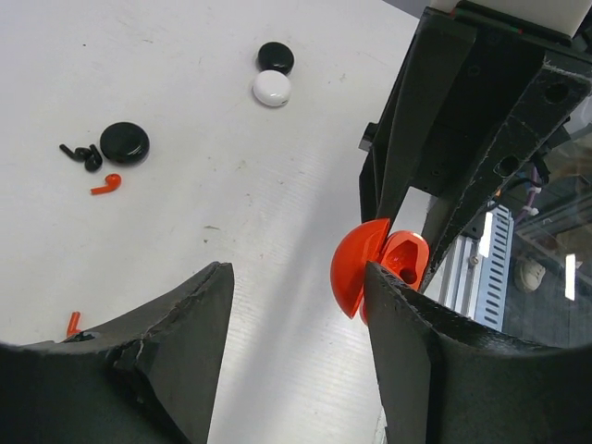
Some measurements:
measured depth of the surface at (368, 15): 57.7 centimetres
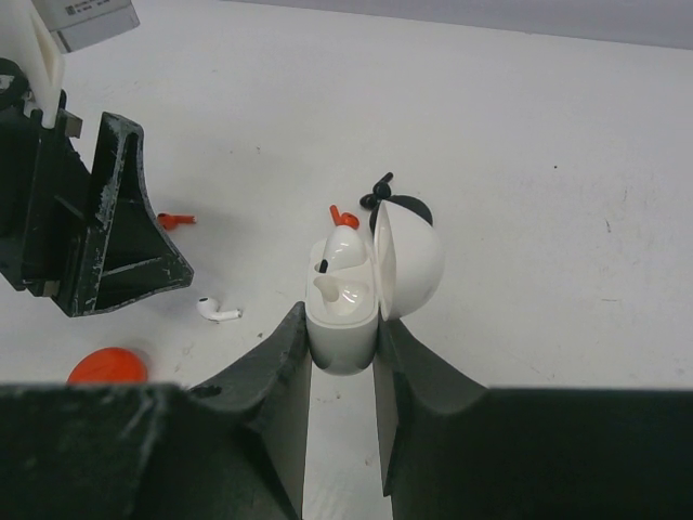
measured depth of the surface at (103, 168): 19.4 centimetres
